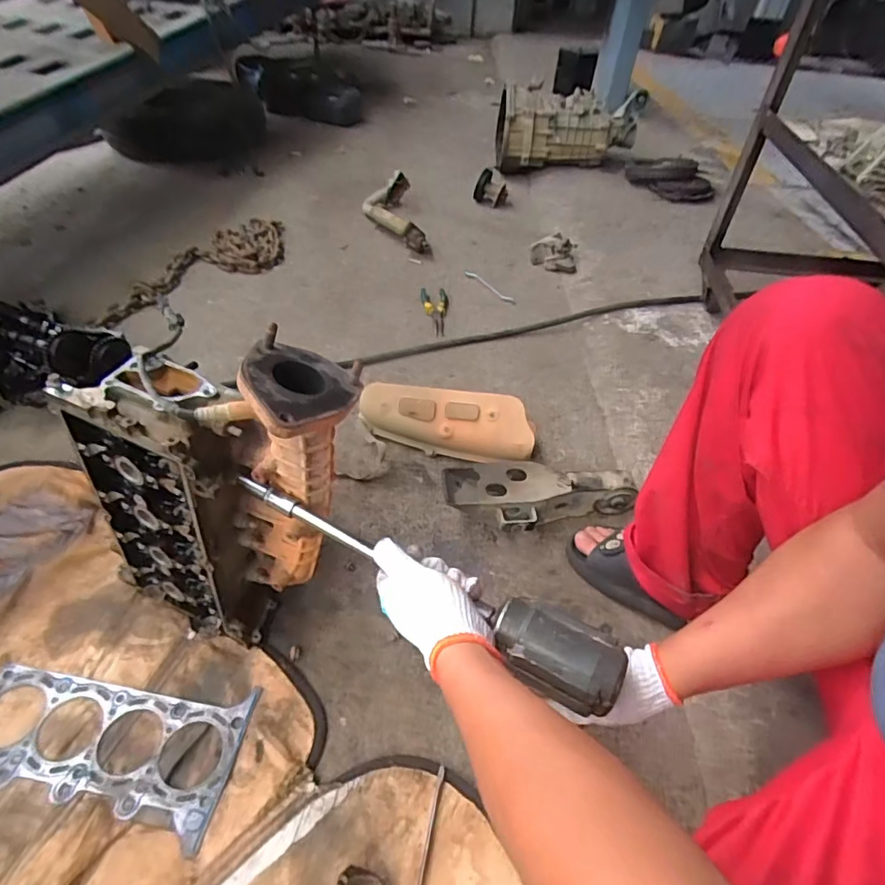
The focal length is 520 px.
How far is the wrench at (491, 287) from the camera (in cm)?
139.3
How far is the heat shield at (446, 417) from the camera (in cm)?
94.8
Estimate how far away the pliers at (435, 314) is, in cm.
129.0
